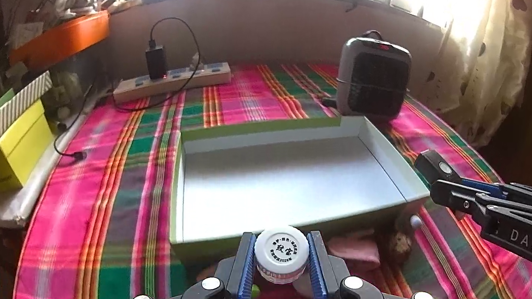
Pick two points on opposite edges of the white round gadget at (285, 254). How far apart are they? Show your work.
True span ≈ 2.5 cm
Edge pixels: (255, 260), (308, 251)
Span in the image = sqrt((308 - 255)^2 + (260 - 251)^2) = 54 px
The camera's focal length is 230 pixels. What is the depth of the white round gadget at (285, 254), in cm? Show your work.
Distance = focal length * true span / span in the image = 230 * 2.5 / 54 = 10.6 cm
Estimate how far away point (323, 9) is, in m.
0.487
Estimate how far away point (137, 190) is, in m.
0.226
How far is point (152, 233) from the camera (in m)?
0.191
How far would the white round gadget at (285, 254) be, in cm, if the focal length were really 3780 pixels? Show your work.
Distance = focal length * true span / span in the image = 3780 * 2.5 / 54 = 175.0 cm
